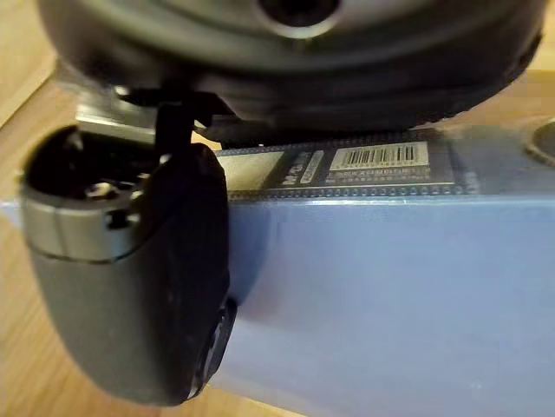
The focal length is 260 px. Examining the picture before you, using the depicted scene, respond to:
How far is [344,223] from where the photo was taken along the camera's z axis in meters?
0.061

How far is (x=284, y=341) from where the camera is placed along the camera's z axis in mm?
98

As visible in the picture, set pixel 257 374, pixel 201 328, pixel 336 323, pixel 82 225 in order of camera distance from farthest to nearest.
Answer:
pixel 257 374, pixel 336 323, pixel 201 328, pixel 82 225

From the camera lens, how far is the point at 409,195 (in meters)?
0.055

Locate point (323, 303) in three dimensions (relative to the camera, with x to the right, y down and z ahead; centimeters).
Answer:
(1.2, 2.7, 7.9)

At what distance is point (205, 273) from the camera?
0.202ft

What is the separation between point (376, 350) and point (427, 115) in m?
0.074

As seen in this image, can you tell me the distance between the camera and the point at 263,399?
0.145 metres

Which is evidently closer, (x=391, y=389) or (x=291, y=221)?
(x=291, y=221)

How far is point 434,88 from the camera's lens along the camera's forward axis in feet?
0.168

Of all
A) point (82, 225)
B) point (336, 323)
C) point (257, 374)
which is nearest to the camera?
point (82, 225)

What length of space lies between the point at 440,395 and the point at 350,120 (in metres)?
0.103

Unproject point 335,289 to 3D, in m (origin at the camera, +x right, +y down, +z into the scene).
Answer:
(0.015, 0.022, 0.074)

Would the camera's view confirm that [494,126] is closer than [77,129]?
No

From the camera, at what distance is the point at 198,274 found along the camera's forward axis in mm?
59

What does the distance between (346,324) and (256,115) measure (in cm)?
6.7

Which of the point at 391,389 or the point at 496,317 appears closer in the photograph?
the point at 496,317

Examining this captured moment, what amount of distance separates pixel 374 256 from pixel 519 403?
0.275ft

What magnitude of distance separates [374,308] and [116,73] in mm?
81

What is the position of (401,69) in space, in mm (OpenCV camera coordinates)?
(21, -26, 46)

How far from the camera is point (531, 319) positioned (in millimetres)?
64

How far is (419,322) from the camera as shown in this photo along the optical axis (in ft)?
0.244

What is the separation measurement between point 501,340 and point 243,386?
0.122m
